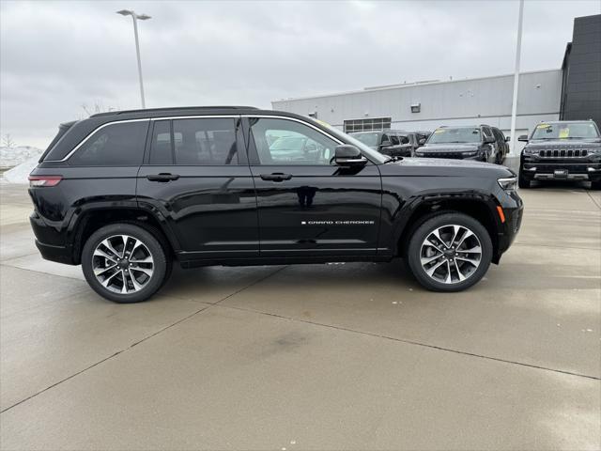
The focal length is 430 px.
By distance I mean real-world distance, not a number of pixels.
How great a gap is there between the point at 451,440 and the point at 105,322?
9.79ft

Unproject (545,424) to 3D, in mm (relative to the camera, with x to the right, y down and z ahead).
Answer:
(1307, 1061, 2297)

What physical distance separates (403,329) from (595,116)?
25.5 m

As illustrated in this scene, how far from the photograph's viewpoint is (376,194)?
4.05 metres

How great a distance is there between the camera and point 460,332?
339 cm

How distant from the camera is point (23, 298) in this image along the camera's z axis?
4531 millimetres

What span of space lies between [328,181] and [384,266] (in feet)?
5.53

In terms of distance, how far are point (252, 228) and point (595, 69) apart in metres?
25.9

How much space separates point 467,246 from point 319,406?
7.96 ft

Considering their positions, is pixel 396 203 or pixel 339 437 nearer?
pixel 339 437

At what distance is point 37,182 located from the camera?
4035mm

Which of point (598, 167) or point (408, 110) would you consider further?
point (408, 110)

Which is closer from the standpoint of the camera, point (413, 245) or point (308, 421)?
point (308, 421)

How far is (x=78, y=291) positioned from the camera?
15.3 ft

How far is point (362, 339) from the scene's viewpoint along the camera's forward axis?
3.30 meters

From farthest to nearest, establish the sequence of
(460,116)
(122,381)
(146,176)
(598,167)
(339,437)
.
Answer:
1. (460,116)
2. (598,167)
3. (146,176)
4. (122,381)
5. (339,437)

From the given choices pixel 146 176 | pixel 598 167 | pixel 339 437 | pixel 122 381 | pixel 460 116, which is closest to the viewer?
pixel 339 437

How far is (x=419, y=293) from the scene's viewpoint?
4246 mm

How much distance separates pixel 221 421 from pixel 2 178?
26.2 metres

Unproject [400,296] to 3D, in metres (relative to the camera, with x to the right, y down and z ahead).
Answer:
(0.97, 0.69, 4.18)

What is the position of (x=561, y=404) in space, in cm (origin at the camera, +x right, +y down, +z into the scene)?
(149, 102, 246)

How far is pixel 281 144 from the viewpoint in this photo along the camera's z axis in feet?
13.8

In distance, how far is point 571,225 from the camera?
727cm
